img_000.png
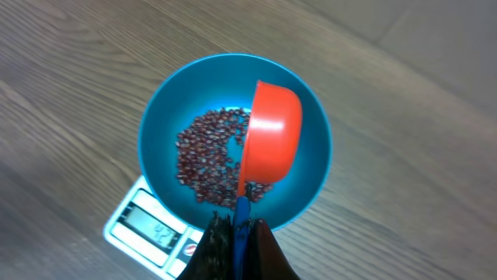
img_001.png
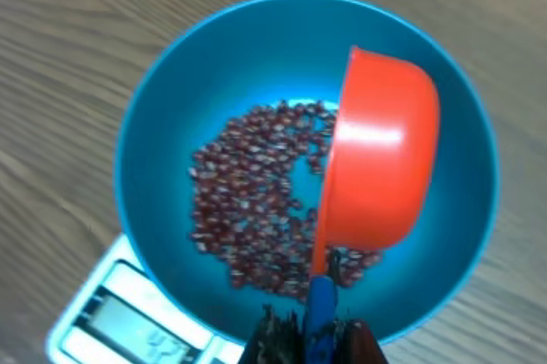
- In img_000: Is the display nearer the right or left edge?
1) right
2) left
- 2
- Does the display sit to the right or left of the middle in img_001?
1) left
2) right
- 1
